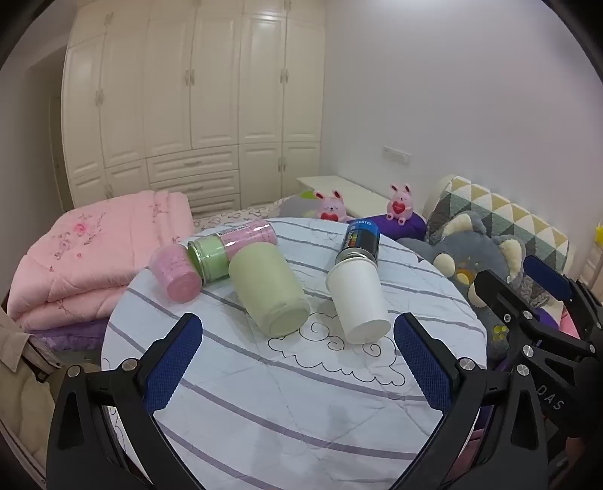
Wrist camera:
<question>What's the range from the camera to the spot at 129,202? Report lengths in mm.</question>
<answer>Approximately 1081 mm.</answer>
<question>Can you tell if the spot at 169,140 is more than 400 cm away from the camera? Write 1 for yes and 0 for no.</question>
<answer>0</answer>
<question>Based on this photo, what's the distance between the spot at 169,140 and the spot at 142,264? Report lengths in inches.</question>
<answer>Around 52.2 in, point to point.</answer>
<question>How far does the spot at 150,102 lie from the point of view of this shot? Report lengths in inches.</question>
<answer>Close to 49.9 in.</answer>
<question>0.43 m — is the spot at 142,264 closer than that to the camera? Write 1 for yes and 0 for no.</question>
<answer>0</answer>
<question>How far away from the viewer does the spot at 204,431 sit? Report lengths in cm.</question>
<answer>Its depth is about 15.0 cm.</answer>
